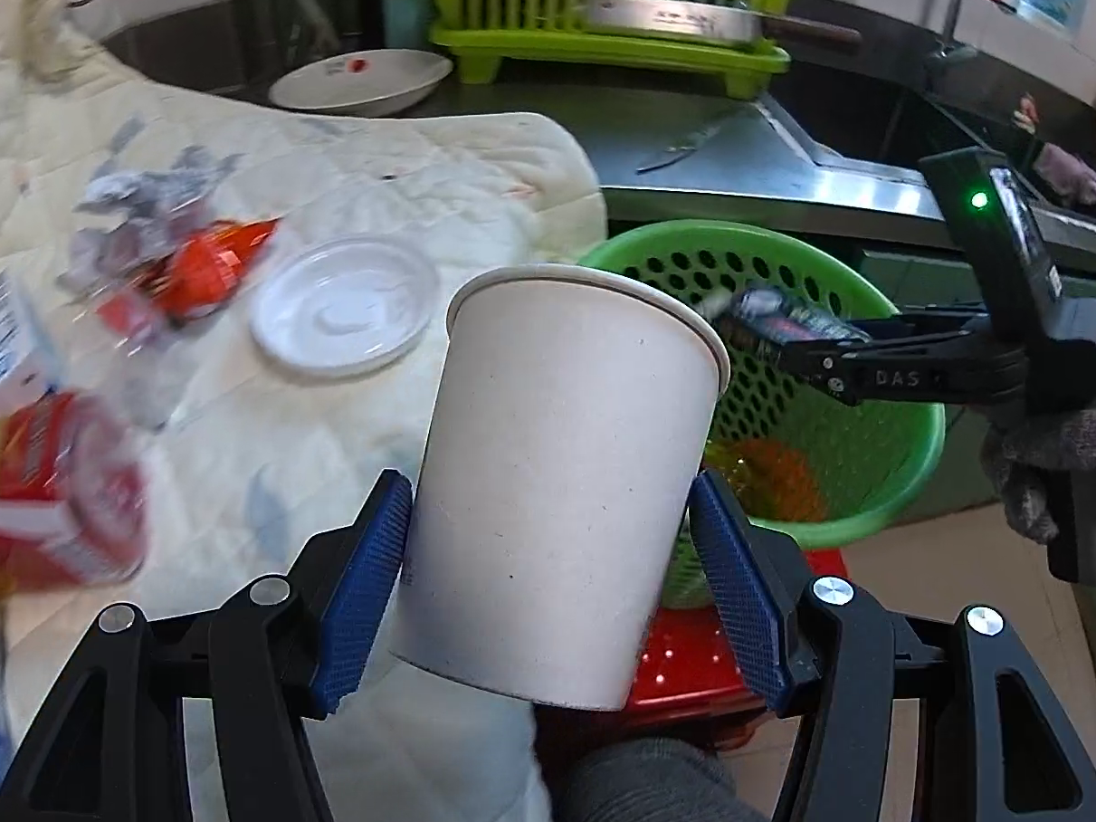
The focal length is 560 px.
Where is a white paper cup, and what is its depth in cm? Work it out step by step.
Location: (580, 387)
Endpoints: (426, 452), (681, 512)
Apparent size = √((681 − 426)² + (512 − 452)²) = 262 px
Real size ≈ 5.3 cm
Depth = focal length × real size ÷ apparent size = 560 × 5.3 ÷ 262 = 11.3 cm
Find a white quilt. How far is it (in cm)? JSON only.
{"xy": [439, 800], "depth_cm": 12.8}
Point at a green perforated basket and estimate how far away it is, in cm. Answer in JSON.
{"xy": [872, 457], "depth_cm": 36.2}
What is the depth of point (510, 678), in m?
0.086
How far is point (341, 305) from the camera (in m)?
0.279
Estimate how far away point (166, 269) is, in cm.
23.2
